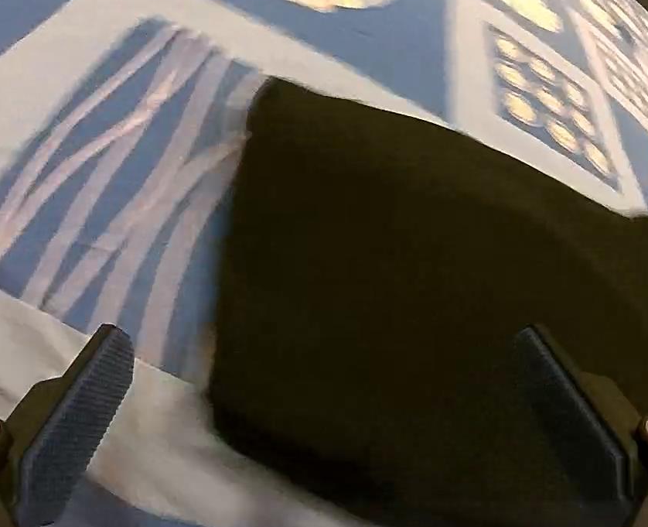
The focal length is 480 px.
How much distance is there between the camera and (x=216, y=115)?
0.201 meters

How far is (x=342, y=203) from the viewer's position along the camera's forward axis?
7.35 inches

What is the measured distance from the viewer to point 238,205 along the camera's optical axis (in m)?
0.171

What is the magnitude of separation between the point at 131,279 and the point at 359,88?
174 millimetres

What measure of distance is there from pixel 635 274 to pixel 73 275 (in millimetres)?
322

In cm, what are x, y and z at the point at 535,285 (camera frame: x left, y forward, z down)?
(-10.4, 21.9, 1.4)

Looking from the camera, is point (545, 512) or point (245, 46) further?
point (245, 46)

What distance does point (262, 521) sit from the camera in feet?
0.461

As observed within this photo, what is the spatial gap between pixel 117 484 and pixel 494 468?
0.135 meters

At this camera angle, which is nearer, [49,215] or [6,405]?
[6,405]

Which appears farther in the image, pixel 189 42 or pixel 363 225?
pixel 189 42

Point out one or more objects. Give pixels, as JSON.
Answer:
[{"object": "pants", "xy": [437, 265]}]

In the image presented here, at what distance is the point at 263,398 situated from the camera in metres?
0.146

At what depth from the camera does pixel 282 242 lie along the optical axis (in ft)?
0.564

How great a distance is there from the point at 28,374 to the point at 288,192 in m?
0.115

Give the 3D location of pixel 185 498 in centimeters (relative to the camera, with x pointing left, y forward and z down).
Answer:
(4.3, 13.3, 7.6)

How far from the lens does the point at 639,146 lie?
1.461ft

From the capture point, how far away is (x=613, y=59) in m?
0.583
